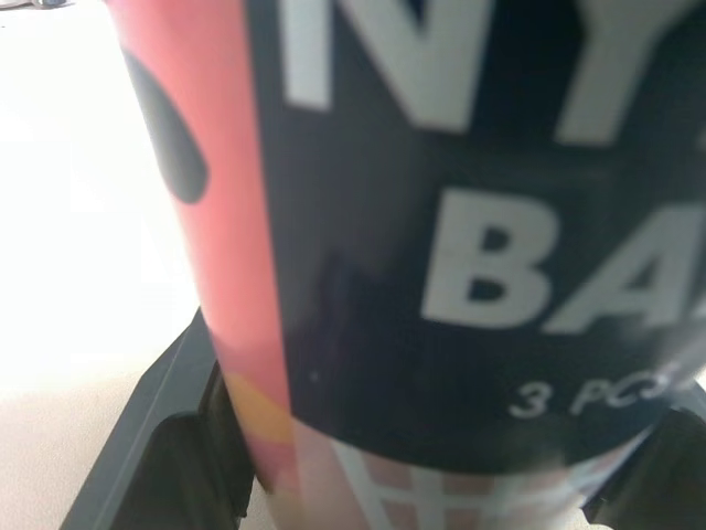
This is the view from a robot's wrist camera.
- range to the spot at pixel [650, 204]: 4.1 cm
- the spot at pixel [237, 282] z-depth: 5.4 cm
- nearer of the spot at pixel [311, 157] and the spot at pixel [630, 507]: The spot at pixel [311, 157]
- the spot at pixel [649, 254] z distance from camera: 4.3 cm
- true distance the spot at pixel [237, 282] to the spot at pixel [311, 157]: 2.1 cm
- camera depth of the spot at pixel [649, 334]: 4.9 cm
